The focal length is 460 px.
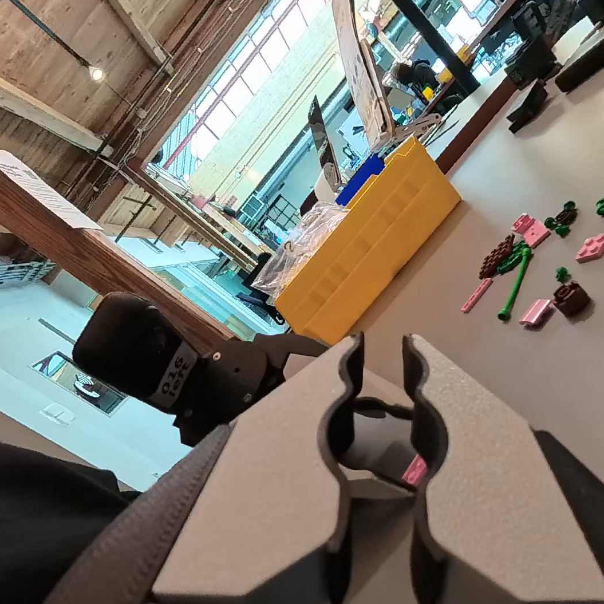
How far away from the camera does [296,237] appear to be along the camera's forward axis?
2.637 feet

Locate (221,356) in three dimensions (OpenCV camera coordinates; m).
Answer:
(-0.048, 0.040, 0.311)

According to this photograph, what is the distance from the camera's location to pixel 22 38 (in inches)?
181.39

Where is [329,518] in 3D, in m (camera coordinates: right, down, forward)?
(0.005, 0.035, 0.070)

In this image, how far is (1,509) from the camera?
29.1 cm

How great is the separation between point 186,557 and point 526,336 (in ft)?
0.758

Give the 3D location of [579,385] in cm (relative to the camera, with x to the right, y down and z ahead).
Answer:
(12.2, 3.7, 18.0)

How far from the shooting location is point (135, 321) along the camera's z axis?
0.246 meters

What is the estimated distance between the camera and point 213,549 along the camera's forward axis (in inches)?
2.67

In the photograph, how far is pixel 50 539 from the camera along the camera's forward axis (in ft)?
0.901

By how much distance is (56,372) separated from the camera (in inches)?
191.83

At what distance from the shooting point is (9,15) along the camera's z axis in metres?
4.348

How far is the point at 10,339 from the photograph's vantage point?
4951mm
